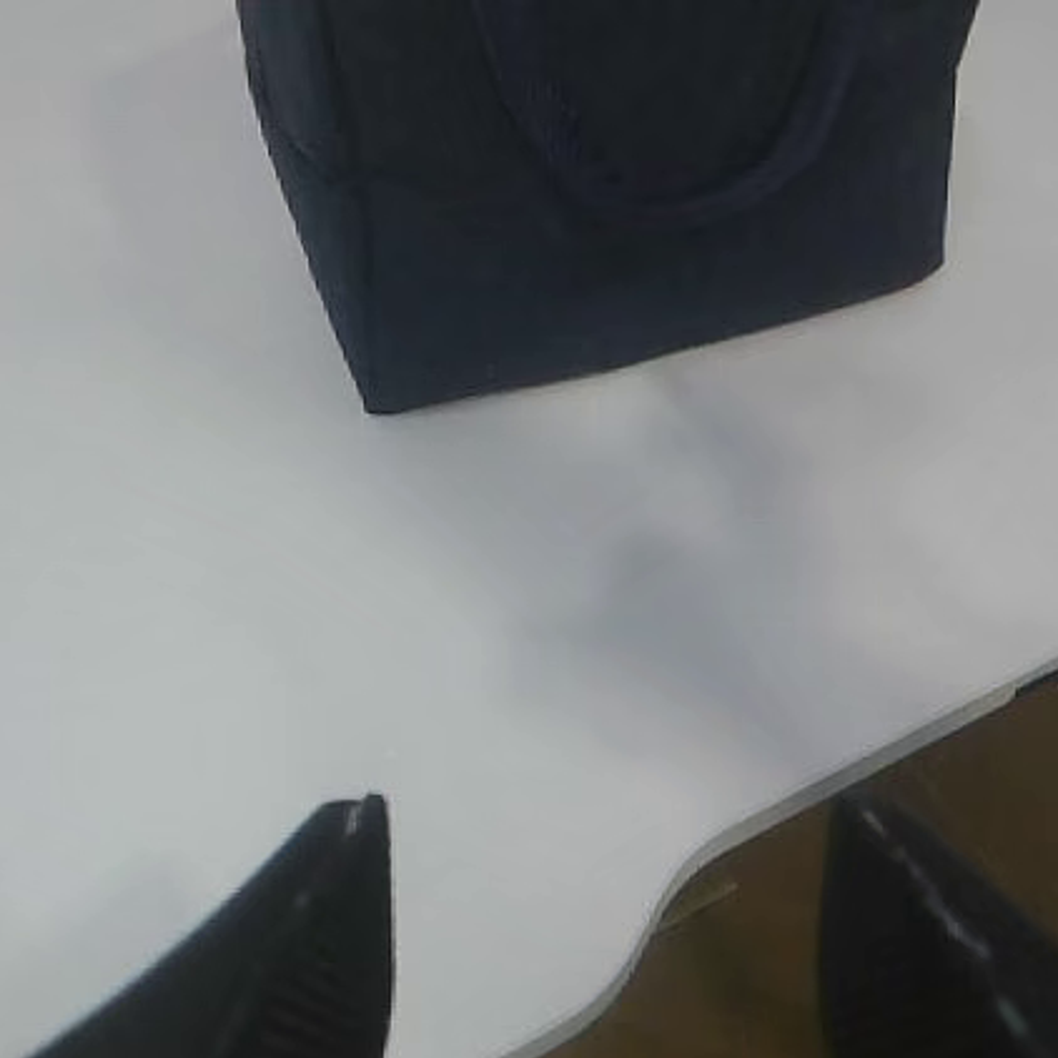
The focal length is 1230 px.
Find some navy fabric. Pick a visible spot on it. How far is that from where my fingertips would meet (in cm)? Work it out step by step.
Where the fingertips would meet: at (612, 900), depth ~ 12.0 cm
Navy fabric: at (540, 189), depth ~ 39.8 cm
Ahead = object depth - fingertip depth = 39.8 - 12.0 = 27.8 cm
Right of the fingertips ~ -1.8 cm
Down from the fingertips ~ -15.5 cm
Distance = sqrt(ahead**2 + right**2 + down**2) = sqrt(27.8**2 + (-1.8)**2 + (-15.5)**2) = 31.9 cm
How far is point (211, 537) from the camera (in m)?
0.414
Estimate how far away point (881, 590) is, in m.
0.411
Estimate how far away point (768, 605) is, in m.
0.405
